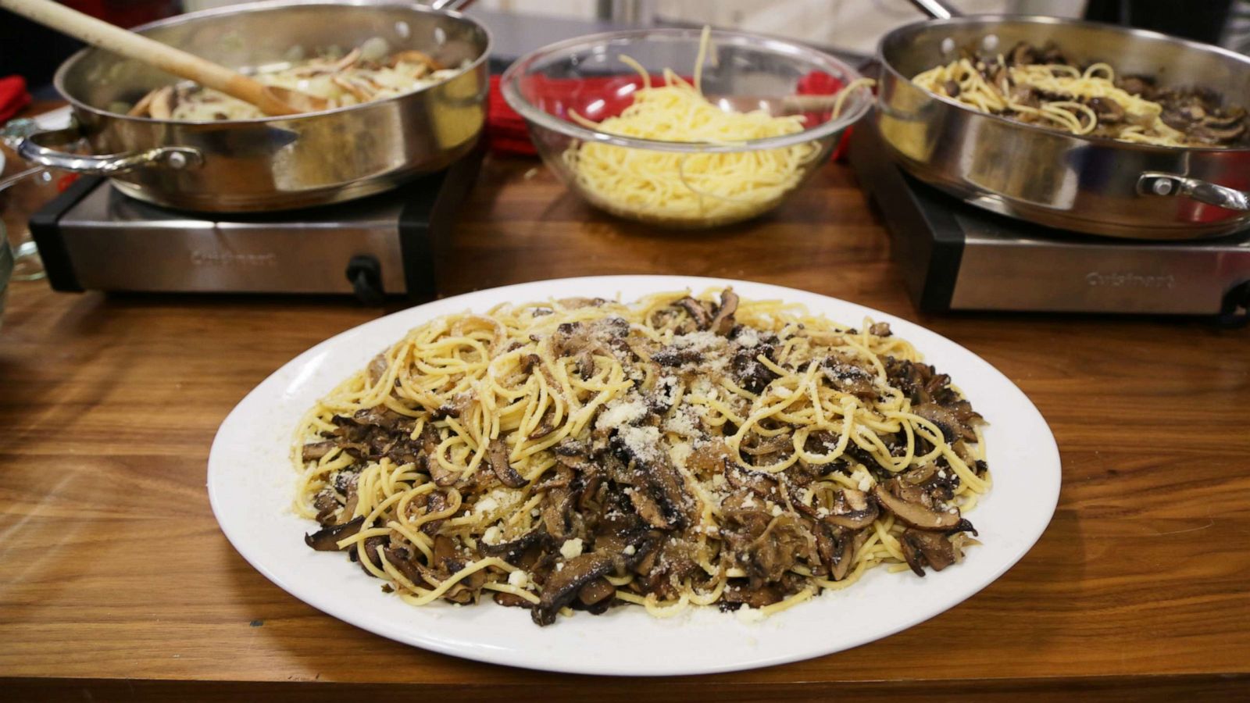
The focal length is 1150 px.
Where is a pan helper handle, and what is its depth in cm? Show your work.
Pixel: (101, 162)
Edge pixels: (16, 149), (201, 162)
Apparent span = sqrt((201 - 16)**2 + (162 - 149)**2) = 185 px
Actual span ~ 11.4 cm
Distance from the camera = focal length * actual span / apparent span = 1150 * 11.4 / 185 = 70.9 cm
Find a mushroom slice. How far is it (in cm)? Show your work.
Pixel: (916, 511)
Edge pixels: (873, 492), (956, 526)
Apparent span = sqrt((956 - 873)**2 + (526 - 492)**2) = 90 px
Actual span ~ 4.4 cm
Distance from the camera = focal length * actual span / apparent span = 1150 * 4.4 / 90 = 56.2 cm
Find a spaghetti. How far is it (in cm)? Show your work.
Pixel: (639, 459)
Edge pixels: (299, 464), (984, 449)
Apparent span = sqrt((984 - 299)**2 + (464 - 449)**2) = 685 px
Actual span ~ 34.8 cm
Distance from the camera = focal length * actual span / apparent span = 1150 * 34.8 / 685 = 58.4 cm
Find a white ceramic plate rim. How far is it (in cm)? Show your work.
Pixel: (620, 632)
Edge pixels: (214, 507), (1045, 526)
Apparent span = sqrt((1045 - 214)**2 + (526 - 507)**2) = 831 px
Actual span ~ 38.6 cm
Distance from the camera = focal length * actual span / apparent span = 1150 * 38.6 / 831 = 53.4 cm
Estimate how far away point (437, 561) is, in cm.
54.4
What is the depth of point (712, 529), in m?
0.549
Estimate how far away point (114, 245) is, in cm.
77.3
